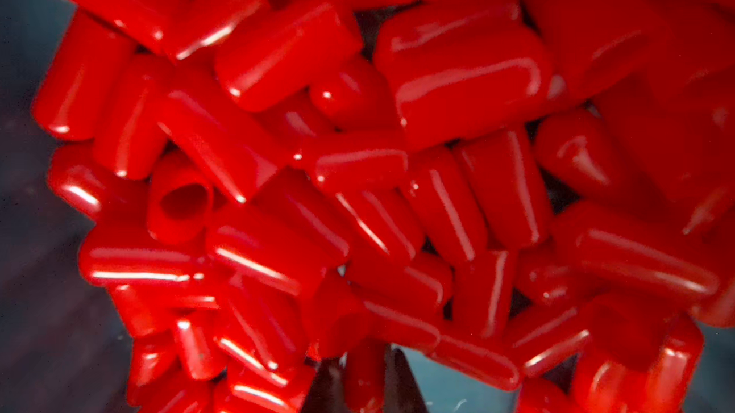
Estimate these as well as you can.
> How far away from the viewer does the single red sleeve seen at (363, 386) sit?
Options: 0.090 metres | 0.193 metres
0.090 metres
